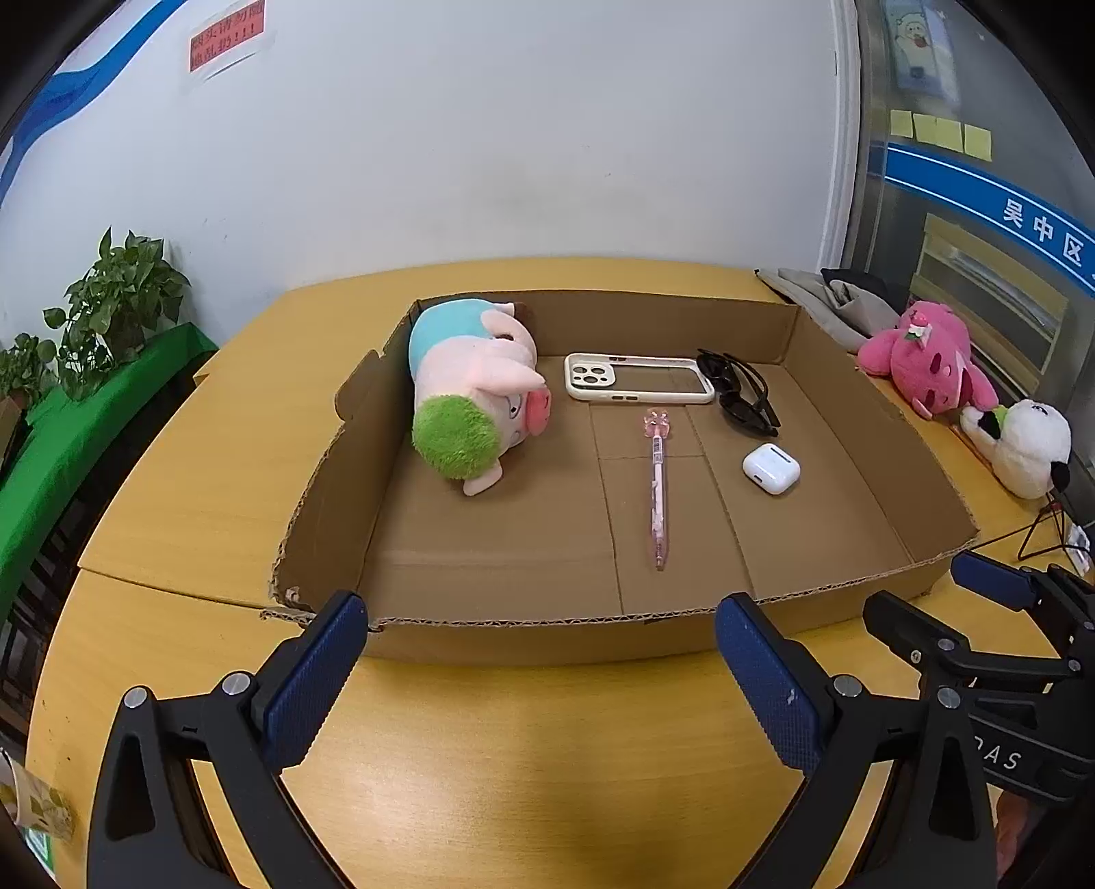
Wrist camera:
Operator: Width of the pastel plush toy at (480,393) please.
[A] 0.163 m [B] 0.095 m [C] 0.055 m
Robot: [B]
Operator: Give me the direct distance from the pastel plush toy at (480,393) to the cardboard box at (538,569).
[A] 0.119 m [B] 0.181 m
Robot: [A]
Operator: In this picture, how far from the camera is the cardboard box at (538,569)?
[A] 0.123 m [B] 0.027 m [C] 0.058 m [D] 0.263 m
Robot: [D]
